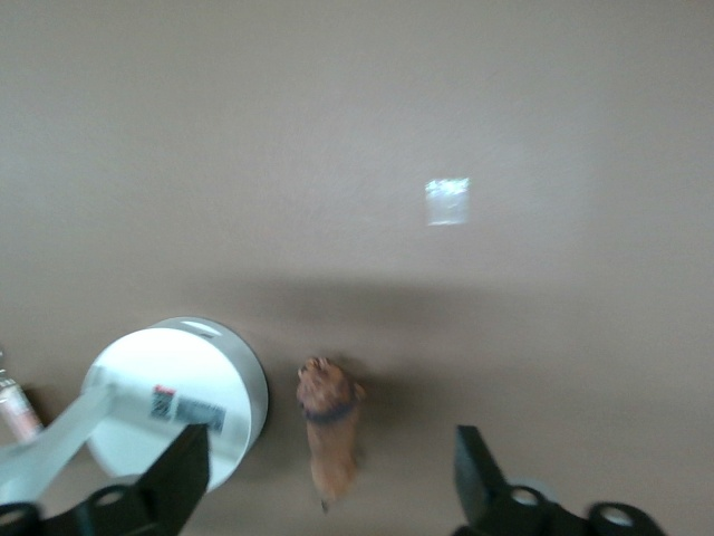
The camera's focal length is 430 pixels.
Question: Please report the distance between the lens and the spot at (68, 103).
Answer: 30.5 centimeters

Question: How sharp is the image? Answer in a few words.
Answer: Slightly soft and grainy.

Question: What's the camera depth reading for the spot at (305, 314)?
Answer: 30.6 centimeters

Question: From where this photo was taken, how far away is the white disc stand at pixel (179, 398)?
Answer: 29.0 centimeters

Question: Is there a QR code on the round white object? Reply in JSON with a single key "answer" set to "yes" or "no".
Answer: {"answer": "yes"}

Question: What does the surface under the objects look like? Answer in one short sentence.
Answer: It is a plain, smooth, greyish-beige surface with a slight sheen.

